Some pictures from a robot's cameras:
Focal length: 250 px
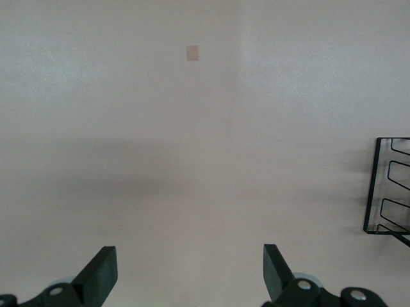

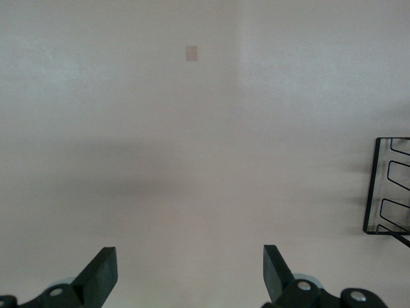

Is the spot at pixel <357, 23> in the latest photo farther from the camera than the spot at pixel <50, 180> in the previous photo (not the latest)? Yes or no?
No

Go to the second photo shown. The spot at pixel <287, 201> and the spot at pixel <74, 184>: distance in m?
0.493 m

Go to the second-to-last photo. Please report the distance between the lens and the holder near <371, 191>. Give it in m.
0.559 m

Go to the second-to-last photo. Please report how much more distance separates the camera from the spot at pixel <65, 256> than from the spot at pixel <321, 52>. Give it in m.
0.101 m

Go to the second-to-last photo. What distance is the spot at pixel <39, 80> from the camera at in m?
0.525 m

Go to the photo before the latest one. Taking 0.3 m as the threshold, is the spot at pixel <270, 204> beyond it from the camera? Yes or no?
Yes

